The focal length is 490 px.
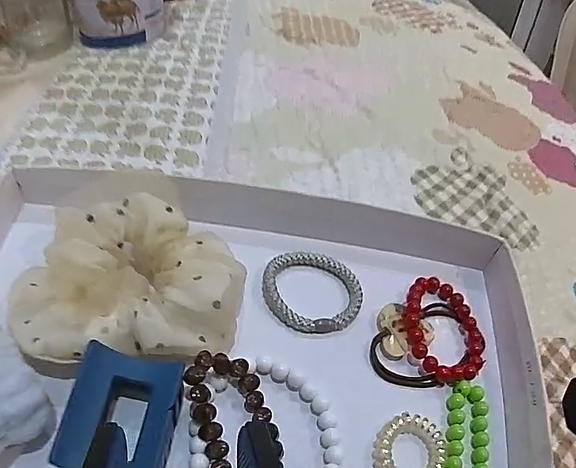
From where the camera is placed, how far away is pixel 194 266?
9.92 inches

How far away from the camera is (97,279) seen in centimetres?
23.8

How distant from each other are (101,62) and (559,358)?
48.2 centimetres

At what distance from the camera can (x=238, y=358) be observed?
23.5 centimetres

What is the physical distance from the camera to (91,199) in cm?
27.0

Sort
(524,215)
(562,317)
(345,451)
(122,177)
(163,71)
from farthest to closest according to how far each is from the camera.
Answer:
(163,71), (524,215), (562,317), (122,177), (345,451)

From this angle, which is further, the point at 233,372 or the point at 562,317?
the point at 562,317

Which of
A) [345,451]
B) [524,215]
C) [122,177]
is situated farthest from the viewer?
[524,215]

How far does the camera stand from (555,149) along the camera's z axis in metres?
0.48

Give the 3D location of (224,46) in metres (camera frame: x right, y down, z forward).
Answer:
(-0.060, -0.206, 0.501)

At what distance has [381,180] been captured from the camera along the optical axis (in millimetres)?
379

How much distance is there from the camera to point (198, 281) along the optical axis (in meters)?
0.24

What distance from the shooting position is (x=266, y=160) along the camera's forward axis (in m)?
0.37

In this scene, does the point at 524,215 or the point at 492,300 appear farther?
the point at 524,215

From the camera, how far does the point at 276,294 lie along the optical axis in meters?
0.28

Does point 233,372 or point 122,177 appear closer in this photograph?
point 233,372

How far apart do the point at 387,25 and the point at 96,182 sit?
483 mm

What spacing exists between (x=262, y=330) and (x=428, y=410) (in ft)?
0.34

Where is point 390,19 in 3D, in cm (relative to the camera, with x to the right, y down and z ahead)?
(15.6, -30.5, 63.7)

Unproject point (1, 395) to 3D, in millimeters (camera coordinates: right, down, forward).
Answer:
(-124, 69, 178)

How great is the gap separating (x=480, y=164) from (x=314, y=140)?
15.5cm

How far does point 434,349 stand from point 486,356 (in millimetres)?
39

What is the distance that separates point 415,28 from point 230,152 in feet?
1.35
